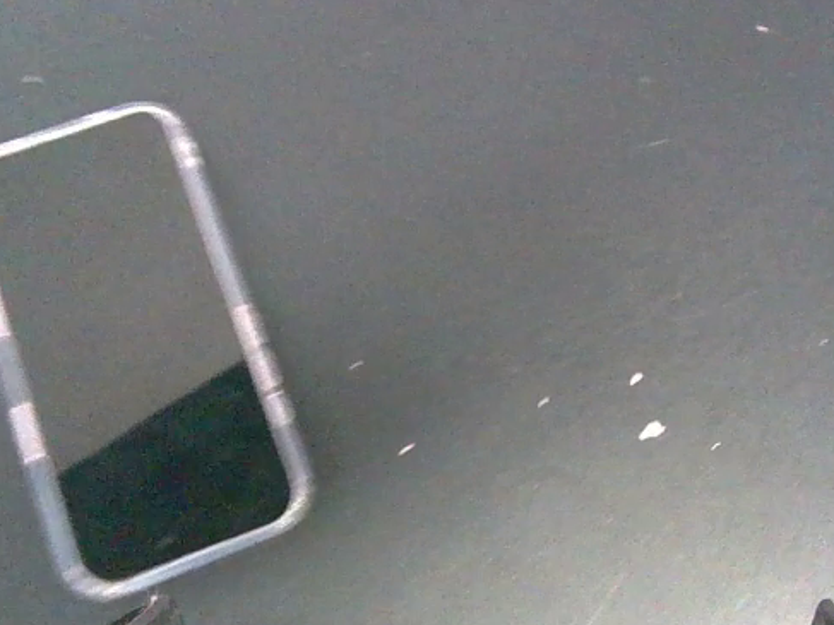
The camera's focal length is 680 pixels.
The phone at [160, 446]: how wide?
The phone at [160, 446]: about 0.083m.
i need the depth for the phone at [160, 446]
I'd say 0.209m.
